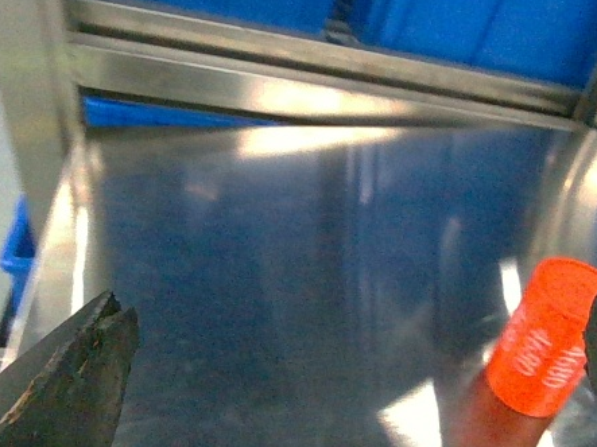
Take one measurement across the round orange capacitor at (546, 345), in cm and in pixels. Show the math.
True size: about 9.3 cm
Edge pixels: (513, 409), (589, 265)
Size in the image = sqrt((589 - 513)^2 + (409 - 265)^2) = 163 px
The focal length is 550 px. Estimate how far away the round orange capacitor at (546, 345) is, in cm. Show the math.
Depth = focal length * true size / size in the image = 550 * 9.3 / 163 = 31.4 cm
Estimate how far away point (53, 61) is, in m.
0.47
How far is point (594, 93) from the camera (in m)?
0.63
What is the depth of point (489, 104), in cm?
63.3
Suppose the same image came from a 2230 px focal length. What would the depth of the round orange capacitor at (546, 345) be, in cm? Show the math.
Depth = focal length * true size / size in the image = 2230 * 9.3 / 163 = 127.2 cm
